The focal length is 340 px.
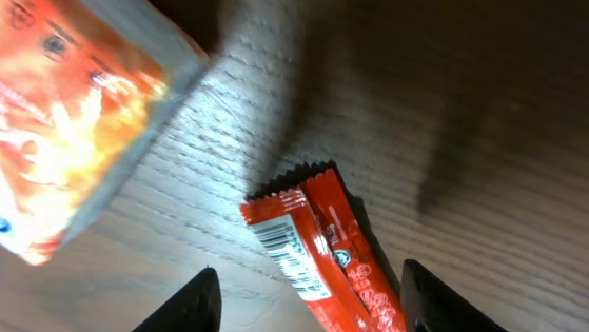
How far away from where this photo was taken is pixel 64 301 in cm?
14.9

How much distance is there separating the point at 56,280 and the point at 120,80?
0.122m

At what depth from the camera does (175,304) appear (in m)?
0.071

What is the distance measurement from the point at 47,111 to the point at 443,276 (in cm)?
12.4

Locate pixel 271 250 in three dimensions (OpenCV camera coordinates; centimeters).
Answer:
(-0.8, 2.8, 11.3)

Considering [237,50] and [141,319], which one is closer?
[237,50]

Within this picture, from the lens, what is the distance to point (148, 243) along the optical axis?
0.127 metres

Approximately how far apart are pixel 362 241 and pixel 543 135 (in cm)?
6.0

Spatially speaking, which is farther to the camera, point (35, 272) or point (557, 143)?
point (35, 272)

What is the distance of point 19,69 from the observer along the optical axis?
6.4 centimetres

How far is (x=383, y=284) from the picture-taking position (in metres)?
0.116

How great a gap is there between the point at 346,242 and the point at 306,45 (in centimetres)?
6.1

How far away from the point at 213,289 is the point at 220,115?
0.048 metres

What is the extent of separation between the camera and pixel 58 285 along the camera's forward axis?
0.473 ft

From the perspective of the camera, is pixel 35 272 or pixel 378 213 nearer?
pixel 378 213

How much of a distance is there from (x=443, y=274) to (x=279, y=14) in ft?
0.331

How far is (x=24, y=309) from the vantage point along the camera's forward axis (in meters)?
0.155

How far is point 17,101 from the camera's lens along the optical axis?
0.221 feet

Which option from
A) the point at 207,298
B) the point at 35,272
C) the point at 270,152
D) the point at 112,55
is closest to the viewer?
the point at 112,55

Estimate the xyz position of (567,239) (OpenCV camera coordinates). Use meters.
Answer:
(0.088, 0.024, 0.107)

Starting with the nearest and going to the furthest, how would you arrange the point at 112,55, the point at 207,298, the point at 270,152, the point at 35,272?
1. the point at 112,55
2. the point at 207,298
3. the point at 270,152
4. the point at 35,272

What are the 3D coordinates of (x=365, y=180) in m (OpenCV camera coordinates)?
(0.022, 0.005, 0.104)

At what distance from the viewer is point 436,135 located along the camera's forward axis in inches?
3.73
